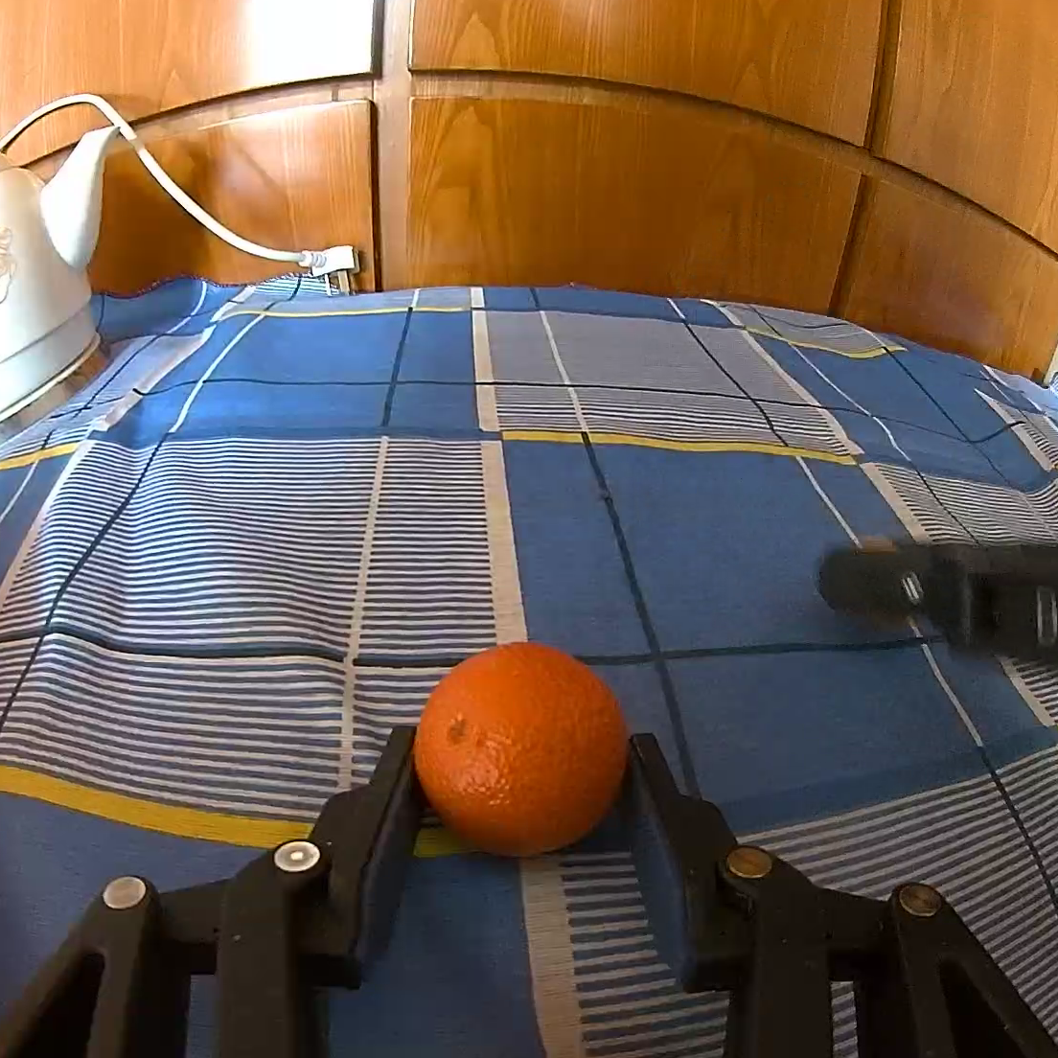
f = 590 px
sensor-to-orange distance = 94 millimeters
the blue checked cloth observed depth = 158 millimeters
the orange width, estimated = 37 millimeters
